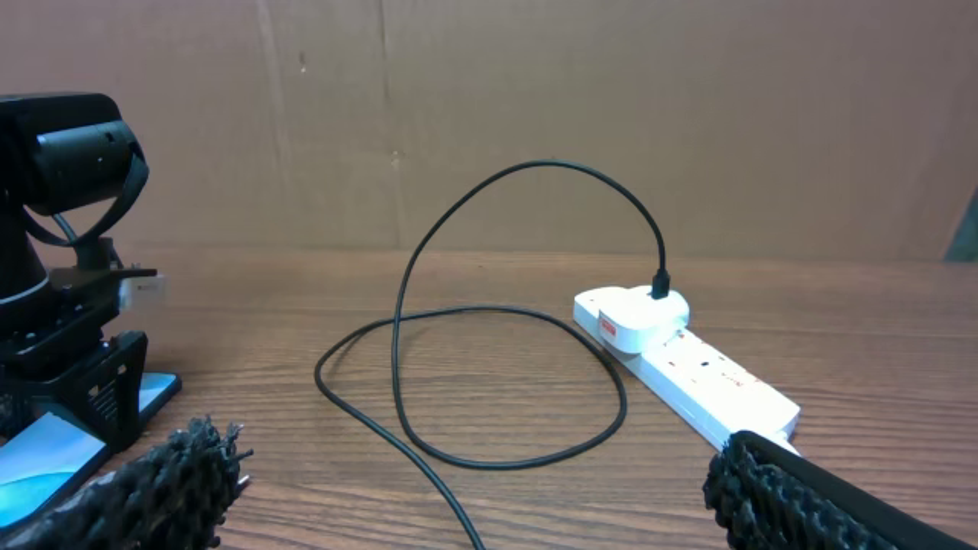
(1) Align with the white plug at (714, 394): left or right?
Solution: right
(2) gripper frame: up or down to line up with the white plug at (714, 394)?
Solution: down
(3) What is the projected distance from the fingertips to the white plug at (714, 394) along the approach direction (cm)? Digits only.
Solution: 20.4
